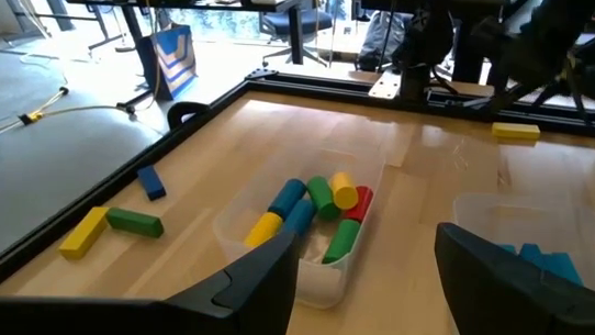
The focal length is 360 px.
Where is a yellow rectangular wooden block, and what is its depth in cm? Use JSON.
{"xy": [504, 131], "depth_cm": 61.8}
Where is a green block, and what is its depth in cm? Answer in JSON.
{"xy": [141, 224], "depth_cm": 44.6}
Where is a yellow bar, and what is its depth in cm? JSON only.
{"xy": [346, 197], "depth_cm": 42.9}
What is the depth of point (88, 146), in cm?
237.1
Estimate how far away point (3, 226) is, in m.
1.76
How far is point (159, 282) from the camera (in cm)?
39.9
